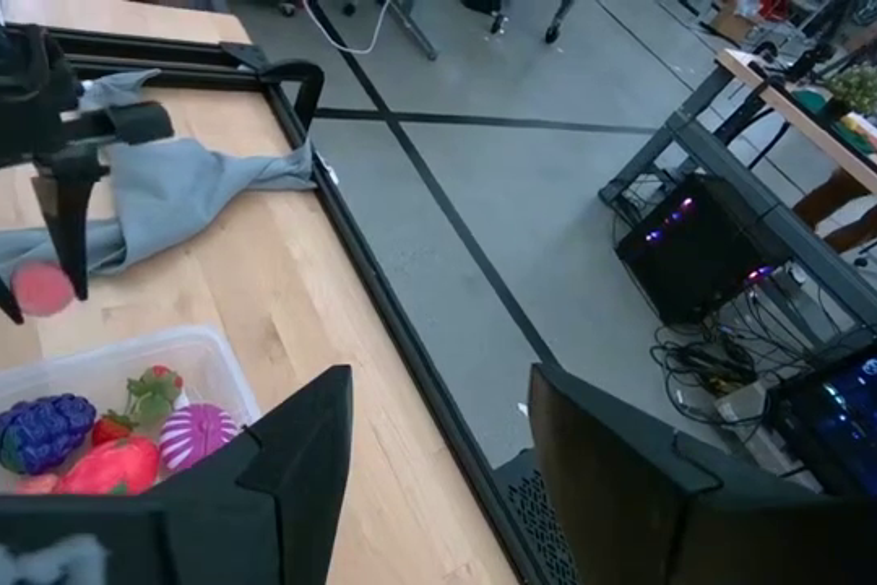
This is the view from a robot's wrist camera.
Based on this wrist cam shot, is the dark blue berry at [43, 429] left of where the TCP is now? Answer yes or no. yes
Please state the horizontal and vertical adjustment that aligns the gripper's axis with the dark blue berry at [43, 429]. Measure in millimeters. left: 232 mm and down: 142 mm
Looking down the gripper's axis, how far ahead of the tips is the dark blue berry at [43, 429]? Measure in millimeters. 186 mm
